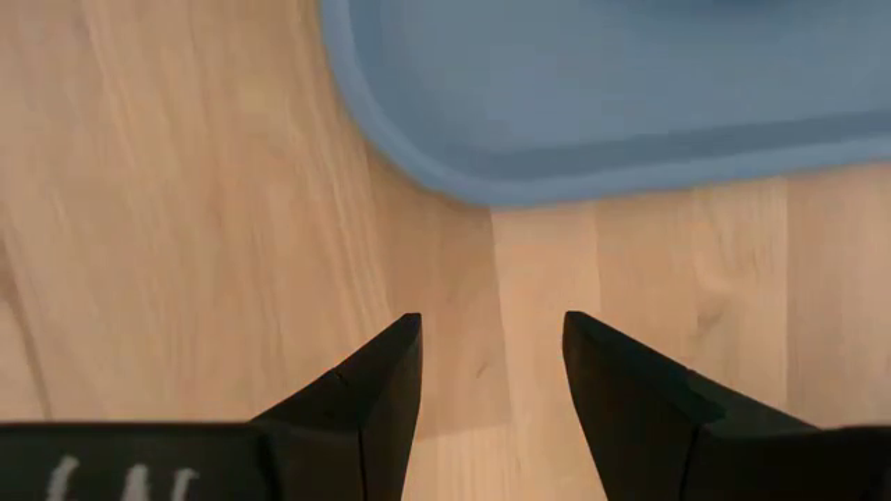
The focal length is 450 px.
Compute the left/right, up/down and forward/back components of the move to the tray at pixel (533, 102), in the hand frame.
The fingertips need to go 24 mm to the right, 49 mm up and 95 mm forward.
